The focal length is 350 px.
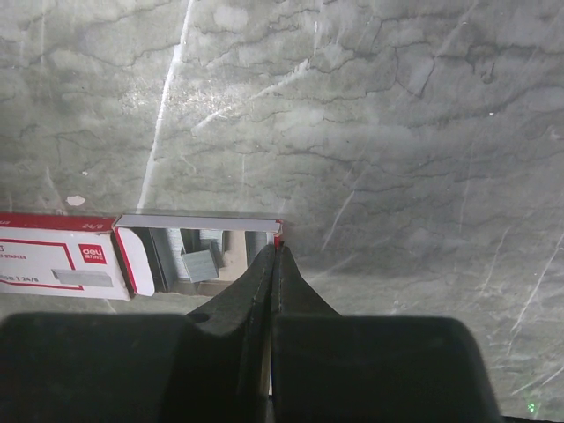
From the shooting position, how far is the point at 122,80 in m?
0.116

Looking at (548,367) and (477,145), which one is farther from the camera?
(548,367)

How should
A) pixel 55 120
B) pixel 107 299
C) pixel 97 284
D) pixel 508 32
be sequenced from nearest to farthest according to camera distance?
pixel 508 32 → pixel 55 120 → pixel 97 284 → pixel 107 299

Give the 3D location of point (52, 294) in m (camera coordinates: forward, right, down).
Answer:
(0.160, -0.110, 0.040)

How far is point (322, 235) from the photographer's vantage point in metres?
0.145

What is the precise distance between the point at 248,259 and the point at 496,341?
0.438ft

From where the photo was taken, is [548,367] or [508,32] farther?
[548,367]

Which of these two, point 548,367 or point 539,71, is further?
point 548,367

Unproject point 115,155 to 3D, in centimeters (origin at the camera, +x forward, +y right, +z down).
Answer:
(13.1, -6.6, -2.1)

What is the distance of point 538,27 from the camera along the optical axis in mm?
100

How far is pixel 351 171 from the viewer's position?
129mm

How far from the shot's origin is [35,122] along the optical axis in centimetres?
12.6

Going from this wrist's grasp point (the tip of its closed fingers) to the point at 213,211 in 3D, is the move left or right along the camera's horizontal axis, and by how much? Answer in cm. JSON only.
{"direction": "left", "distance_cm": 2.5}

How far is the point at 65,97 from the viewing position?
12.0 cm

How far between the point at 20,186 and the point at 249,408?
0.442ft

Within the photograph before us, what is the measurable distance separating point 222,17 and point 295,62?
26mm

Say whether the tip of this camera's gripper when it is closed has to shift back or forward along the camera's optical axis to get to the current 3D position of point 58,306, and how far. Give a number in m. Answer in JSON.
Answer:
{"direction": "forward", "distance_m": 0.033}

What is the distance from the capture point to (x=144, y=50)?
0.362 feet

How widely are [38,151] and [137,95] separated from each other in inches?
1.96

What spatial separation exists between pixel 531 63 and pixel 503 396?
0.187m

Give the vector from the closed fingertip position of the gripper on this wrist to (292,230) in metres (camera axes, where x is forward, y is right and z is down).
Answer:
(-0.005, 0.007, -0.010)

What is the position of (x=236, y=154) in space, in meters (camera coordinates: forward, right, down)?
(0.128, -0.019, -0.020)

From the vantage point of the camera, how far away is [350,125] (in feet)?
0.391

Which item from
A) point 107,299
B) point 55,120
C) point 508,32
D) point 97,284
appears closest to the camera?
point 508,32

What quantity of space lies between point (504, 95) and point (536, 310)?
0.356ft

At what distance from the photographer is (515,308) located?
16.1 centimetres

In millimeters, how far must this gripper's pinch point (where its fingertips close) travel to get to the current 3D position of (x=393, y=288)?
57
